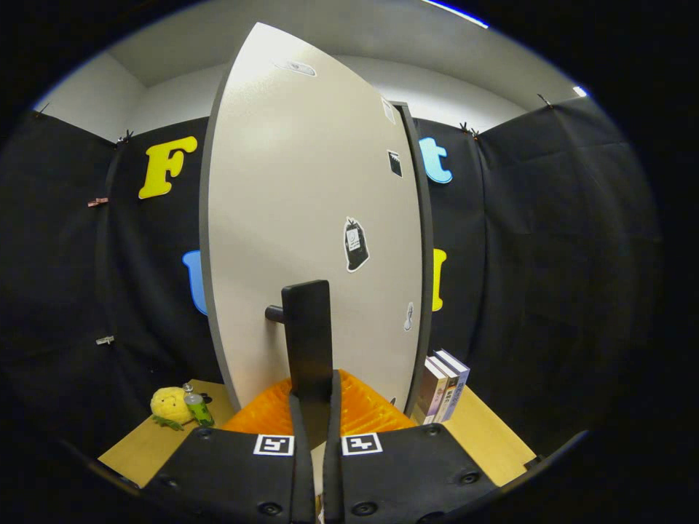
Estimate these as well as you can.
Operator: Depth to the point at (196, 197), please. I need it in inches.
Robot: It's roughly 28.6 inches from the lens.
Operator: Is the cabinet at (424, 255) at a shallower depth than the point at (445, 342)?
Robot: Yep.
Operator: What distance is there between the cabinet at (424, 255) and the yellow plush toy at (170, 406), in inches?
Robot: Around 33.5 inches.
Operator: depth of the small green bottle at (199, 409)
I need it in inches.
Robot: It's roughly 18.1 inches from the lens.
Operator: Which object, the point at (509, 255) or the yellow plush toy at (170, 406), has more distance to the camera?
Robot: The point at (509, 255) is deeper.
